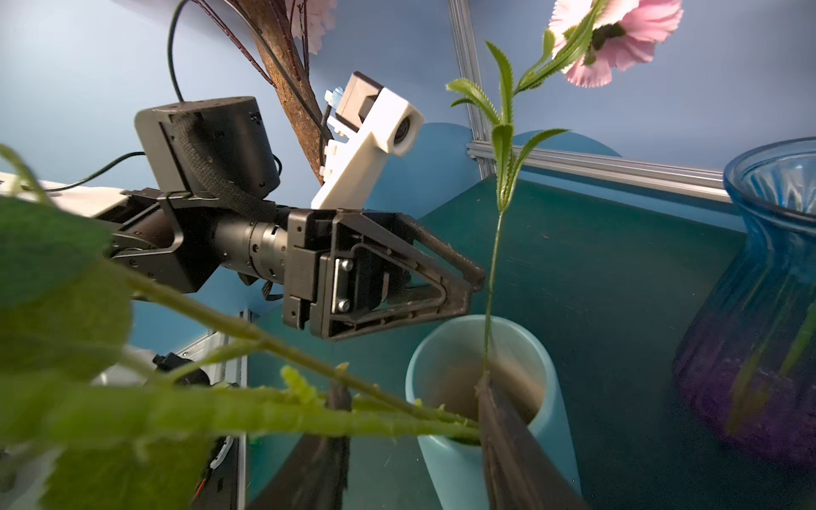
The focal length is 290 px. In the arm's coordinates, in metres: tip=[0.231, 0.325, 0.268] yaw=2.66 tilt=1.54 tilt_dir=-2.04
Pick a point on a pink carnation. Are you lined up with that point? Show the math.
Pink carnation: at (617, 35)
Going straight down, the gripper lands: below the image
Offset right in the image ≈ 0.158 m
Offset up in the image ≈ 0.162 m
Image right, in the arm's axes = (cos(yaw), sin(yaw)) = (cos(2.66), sin(2.66)) = (-0.886, 0.463)
Image up, in the arm's axes = (-sin(yaw), cos(yaw)) = (-0.463, -0.886)
Move = offset right · image right + offset up · image up = 0.158 · (-0.886, 0.463) + 0.162 · (-0.463, -0.886) = (-0.215, -0.070) m
Goal = tip + move = (0.231, 0.325) + (-0.215, -0.070) = (0.016, 0.255) m
Length of the move = √((-0.215)² + (-0.070)²) = 0.226 m
Lined up (within 0.02 m)? 0.226 ≥ 0.02, so no
